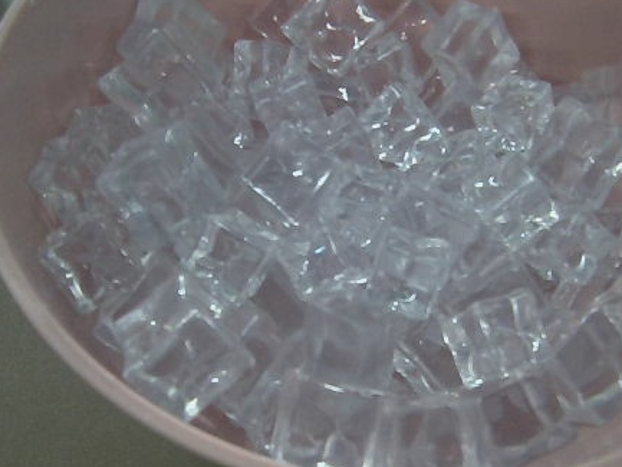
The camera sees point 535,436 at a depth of 0.160 m.
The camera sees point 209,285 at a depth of 0.167 m.
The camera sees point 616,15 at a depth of 0.212 m.
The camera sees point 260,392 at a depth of 0.152 m.
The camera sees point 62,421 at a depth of 0.212 m.
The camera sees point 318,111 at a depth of 0.209 m.
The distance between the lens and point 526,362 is 0.165 m.
